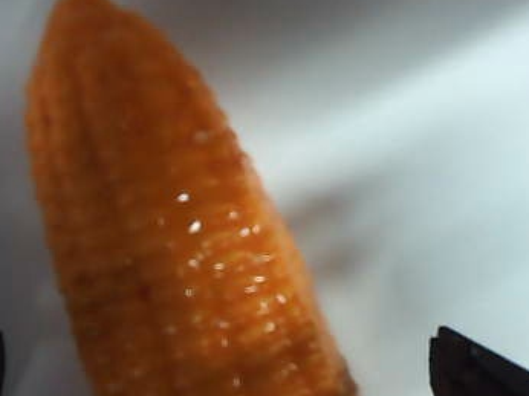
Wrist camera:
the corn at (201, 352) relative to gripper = left by 0 cm; up by 1 cm; back by 1 cm
